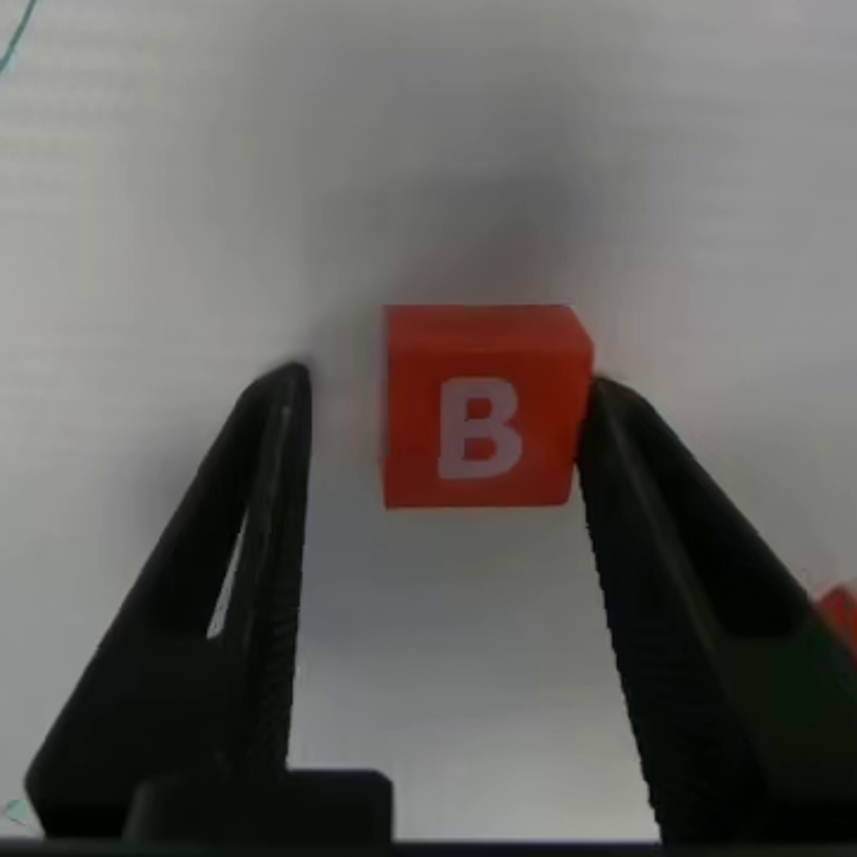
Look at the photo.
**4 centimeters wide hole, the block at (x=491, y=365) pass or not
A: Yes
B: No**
A

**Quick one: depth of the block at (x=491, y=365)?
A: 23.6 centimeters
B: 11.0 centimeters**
B

